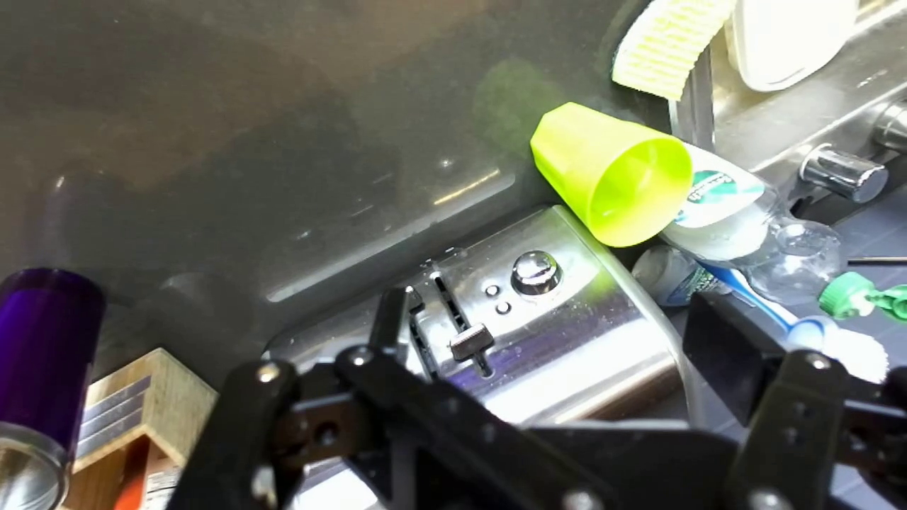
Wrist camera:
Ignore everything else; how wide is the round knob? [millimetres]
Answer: approximately 36mm
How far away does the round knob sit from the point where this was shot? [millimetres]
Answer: approximately 380mm
